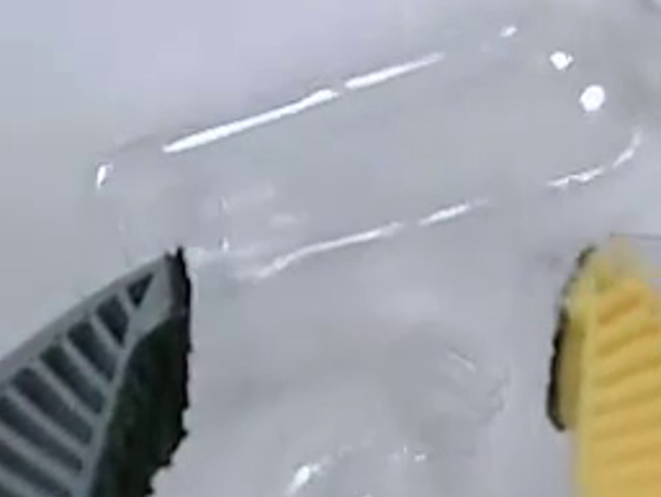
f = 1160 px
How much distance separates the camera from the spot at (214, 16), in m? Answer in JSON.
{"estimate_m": 0.23}

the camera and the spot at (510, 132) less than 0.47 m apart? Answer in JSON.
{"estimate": true}

